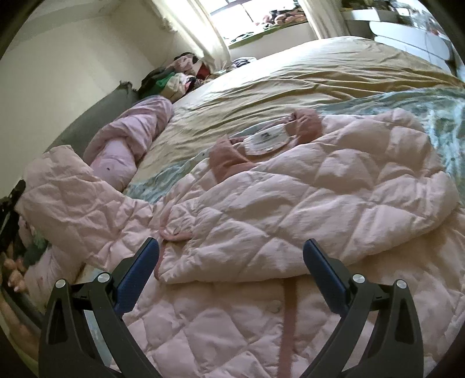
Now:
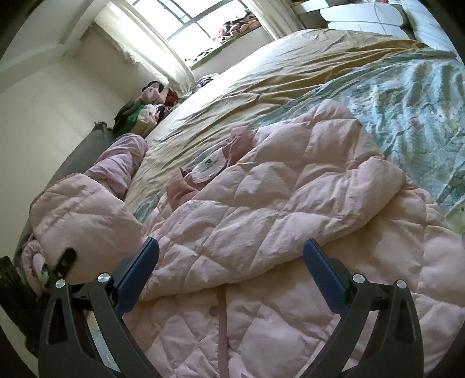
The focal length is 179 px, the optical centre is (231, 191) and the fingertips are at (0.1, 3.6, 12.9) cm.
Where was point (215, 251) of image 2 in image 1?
[299, 234]
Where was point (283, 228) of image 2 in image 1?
[376, 218]
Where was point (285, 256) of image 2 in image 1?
[380, 247]
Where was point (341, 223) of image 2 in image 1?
[424, 222]
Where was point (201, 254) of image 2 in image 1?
[275, 235]
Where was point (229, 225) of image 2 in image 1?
[313, 206]
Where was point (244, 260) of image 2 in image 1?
[336, 247]
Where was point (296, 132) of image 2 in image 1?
[379, 128]
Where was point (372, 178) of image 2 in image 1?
[445, 189]
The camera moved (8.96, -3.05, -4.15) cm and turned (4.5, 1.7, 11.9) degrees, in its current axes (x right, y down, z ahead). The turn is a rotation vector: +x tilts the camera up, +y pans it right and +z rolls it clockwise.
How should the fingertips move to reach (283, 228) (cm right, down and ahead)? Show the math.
In image 1: (376, 218)
Lens distortion: too large to triangulate
Depth by eye: about 17.6 cm
Right of the camera: about 5.3 cm
Down from the camera: about 3.8 cm
Offset = (right, down, depth) - fingertips = (5.3, 3.8, 17.6) - (0.1, 3.6, 12.9) = (5.2, 0.2, 4.7) cm
Between the fingers? no
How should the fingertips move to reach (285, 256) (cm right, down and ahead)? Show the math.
In image 1: (380, 247)
Lens distortion: too large to triangulate
Depth by eye: about 15.7 cm
Right of the camera: about 5.1 cm
Down from the camera: about 6.2 cm
Offset = (right, down, depth) - fingertips = (5.1, 6.2, 15.7) - (0.1, 3.6, 12.9) = (5.0, 2.6, 2.8) cm
Between the fingers? no
